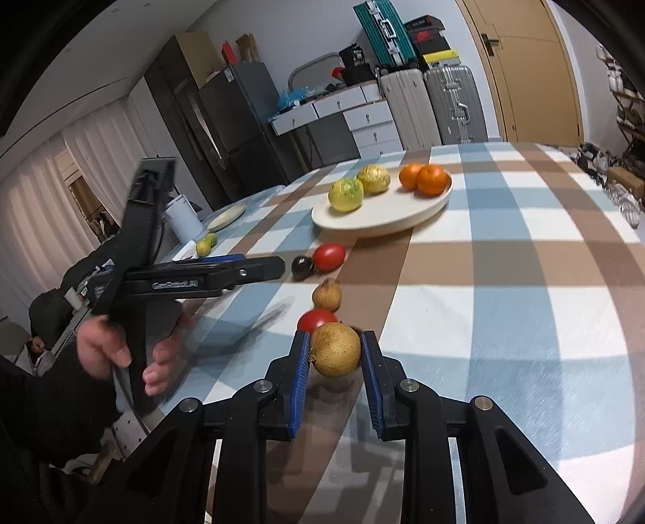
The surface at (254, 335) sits 0.229 m from the camera.
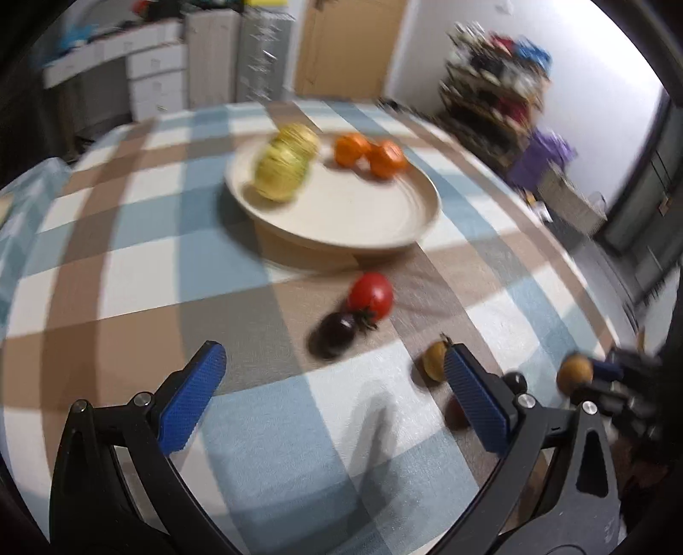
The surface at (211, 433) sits 0.105 m from the camera.
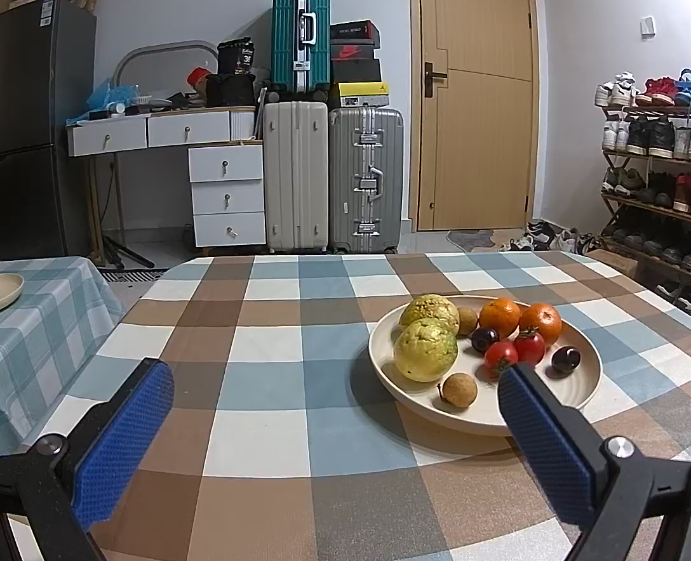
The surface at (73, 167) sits 1.632 m from the camera.
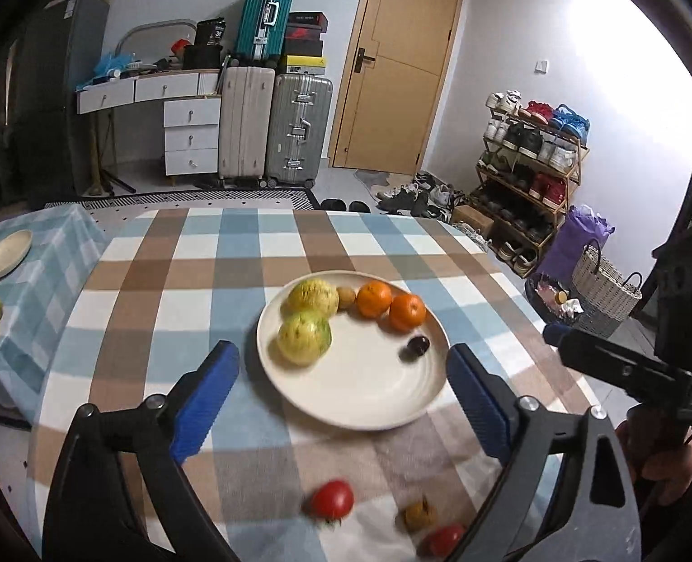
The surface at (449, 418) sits 0.241 m from the camera.
